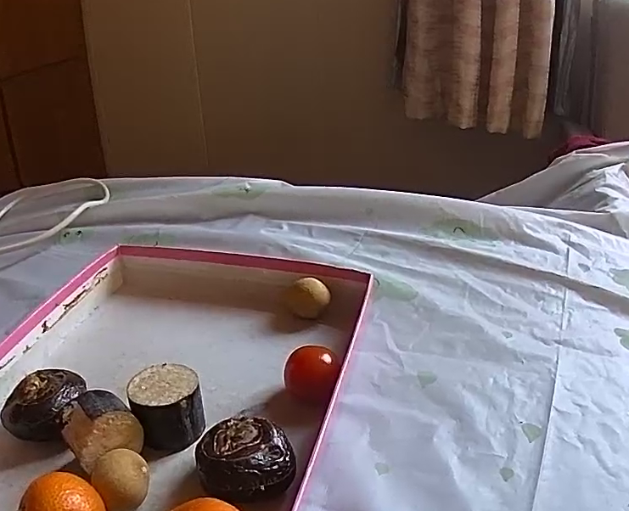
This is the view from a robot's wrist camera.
range to the surface at 188,125:
155.9 centimeters
range to the surface at 524,249:
41.7 centimeters
range to the surface at 494,334:
31.3 centimeters
range to the surface at 42,28:
135.2 centimeters
range to the surface at 152,111:
159.1 centimeters
range to the surface at 582,123:
102.1 centimeters
viewer distance to the surface at 455,311:
33.5 centimeters
straight-line distance the surface at 582,123 to the surface at 494,334:
92.2 centimeters
